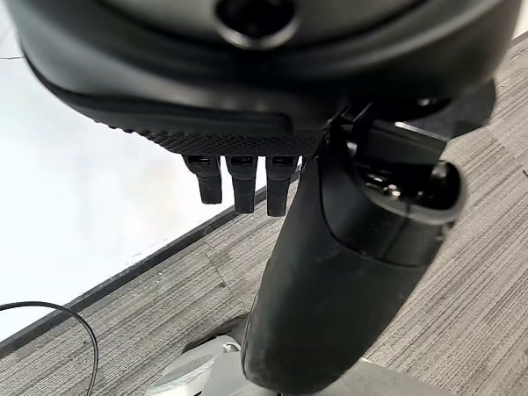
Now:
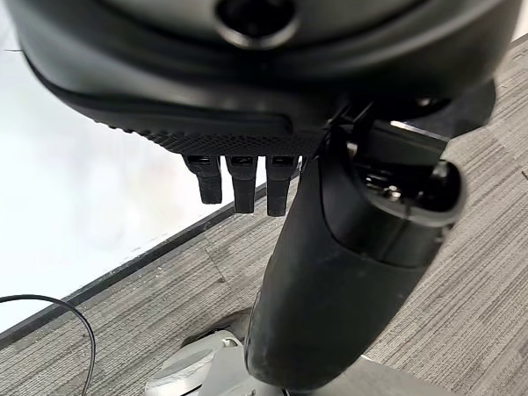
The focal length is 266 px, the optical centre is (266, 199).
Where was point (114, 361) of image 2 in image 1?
[115, 368]
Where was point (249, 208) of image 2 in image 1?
[249, 209]
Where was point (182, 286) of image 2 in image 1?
[183, 291]
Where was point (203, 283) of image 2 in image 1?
[204, 287]
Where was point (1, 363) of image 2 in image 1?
[2, 372]
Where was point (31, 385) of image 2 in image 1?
[32, 393]
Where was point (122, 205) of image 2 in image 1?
[122, 211]
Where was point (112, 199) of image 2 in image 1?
[112, 205]
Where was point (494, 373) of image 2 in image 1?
[500, 375]
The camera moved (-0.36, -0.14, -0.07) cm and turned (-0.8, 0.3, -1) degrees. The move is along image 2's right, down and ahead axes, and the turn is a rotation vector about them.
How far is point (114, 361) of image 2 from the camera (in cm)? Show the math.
Same point in image 1: (115, 368)
Lens distortion: small
Corrected for the turn = (115, 368) rotated by (0.8, -0.3, 1) degrees = (112, 361)
Parallax in x = 112 - 114 = -2 px, too small to triangulate
Depth by eye: about 55.2 cm
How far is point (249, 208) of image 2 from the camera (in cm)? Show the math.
Same point in image 1: (249, 209)
Lens distortion: small
Corrected for the turn = (249, 209) rotated by (0.8, -0.3, 1) degrees = (247, 205)
Parallax in y = 205 - 208 = -3 px, too small to triangulate
Depth by eye: about 17.7 cm
